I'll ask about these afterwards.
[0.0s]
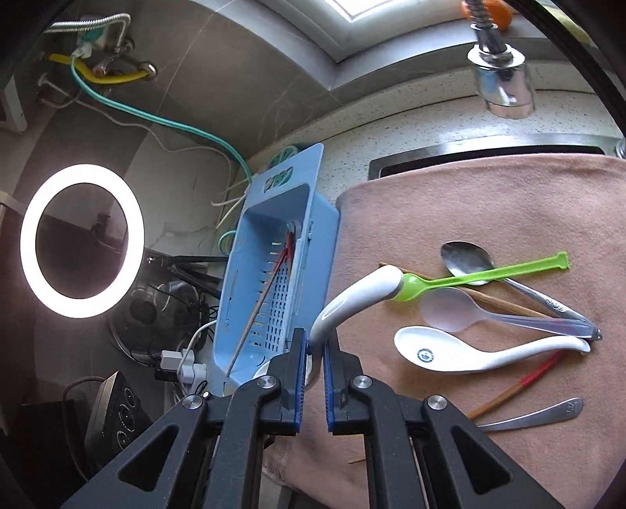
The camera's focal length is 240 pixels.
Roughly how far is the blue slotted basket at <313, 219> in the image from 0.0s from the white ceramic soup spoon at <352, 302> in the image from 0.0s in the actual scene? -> Just about 0.188 meters.
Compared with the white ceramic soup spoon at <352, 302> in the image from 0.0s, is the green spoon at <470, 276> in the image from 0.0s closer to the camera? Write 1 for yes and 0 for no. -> 0
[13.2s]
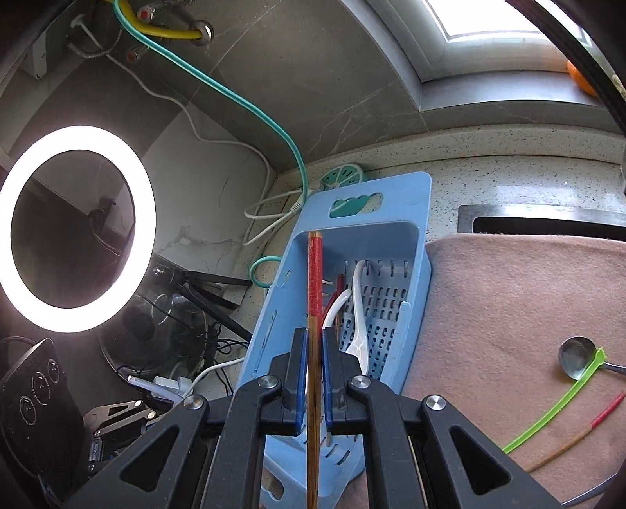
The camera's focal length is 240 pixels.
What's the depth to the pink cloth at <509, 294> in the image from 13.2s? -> Estimated at 0.159 meters.
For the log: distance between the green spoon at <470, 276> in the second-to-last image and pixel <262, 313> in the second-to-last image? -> Estimated: 0.326 meters.
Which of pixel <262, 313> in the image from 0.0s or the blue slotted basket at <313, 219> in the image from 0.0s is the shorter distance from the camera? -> The blue slotted basket at <313, 219> in the image from 0.0s, by the look of it.
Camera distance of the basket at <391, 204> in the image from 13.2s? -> Depth: 0.228 meters.
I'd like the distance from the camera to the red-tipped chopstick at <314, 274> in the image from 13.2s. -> It's 0.126 meters away.
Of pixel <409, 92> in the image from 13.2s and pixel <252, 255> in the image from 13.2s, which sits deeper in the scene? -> I think pixel <252, 255> in the image from 13.2s.
